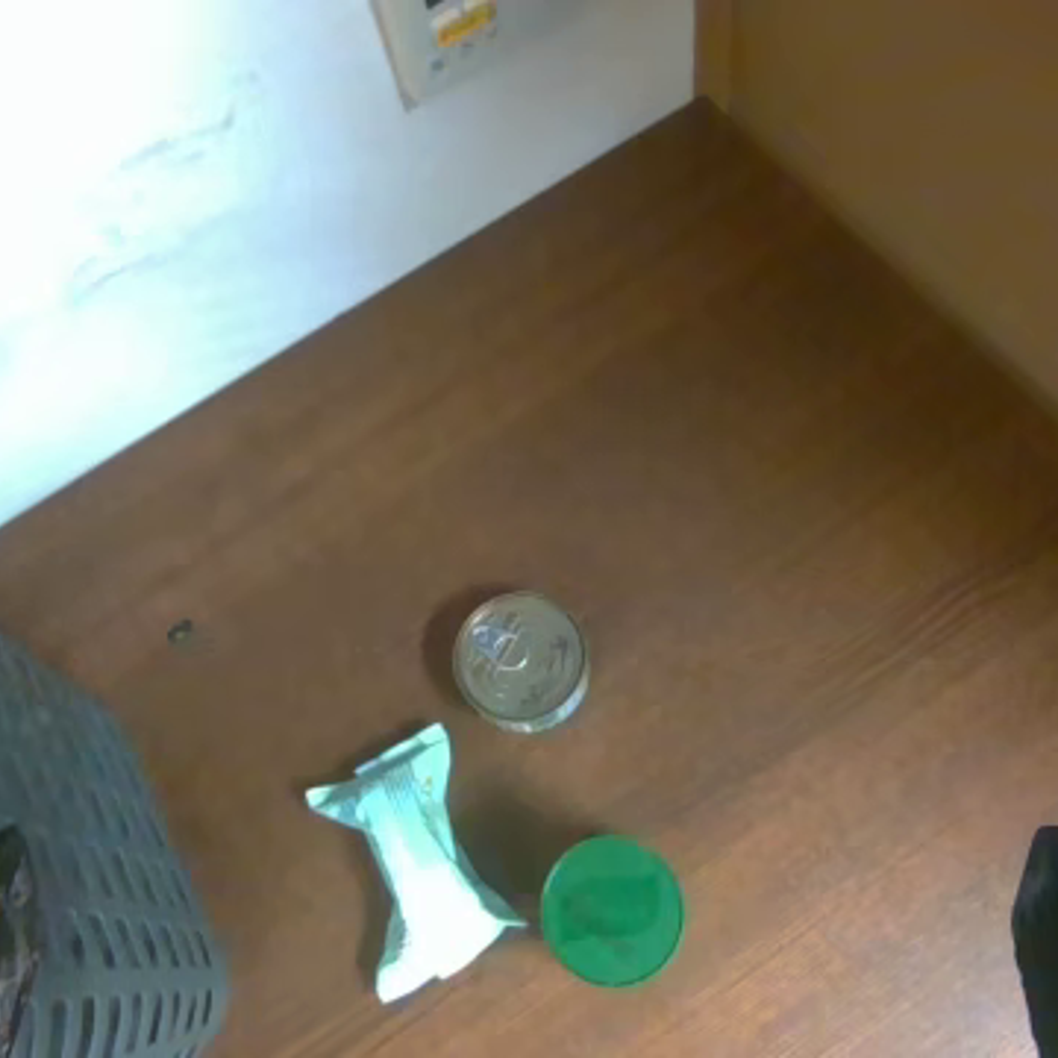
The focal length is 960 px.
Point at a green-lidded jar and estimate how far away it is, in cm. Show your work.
Pixel: (612, 886)
Opposite edges: (612, 836), (612, 985)
Size in pixels = 985 - 836 = 149 px
Real size: about 6.4 cm
Distance from the camera = focal length * real size / size in pixels = 960 * 6.4 / 149 = 41.2 cm
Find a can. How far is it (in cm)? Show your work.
Pixel: (521, 648)
Opposite edges: (473, 613), (571, 711)
Size in pixels = sqrt((571 - 473)^2 + (711 - 613)^2) = 139 px
Real size: about 7.9 cm
Distance from the camera = focal length * real size / size in pixels = 960 * 7.9 / 139 = 54.6 cm
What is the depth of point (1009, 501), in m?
0.573
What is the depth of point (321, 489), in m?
0.631
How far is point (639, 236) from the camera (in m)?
0.683
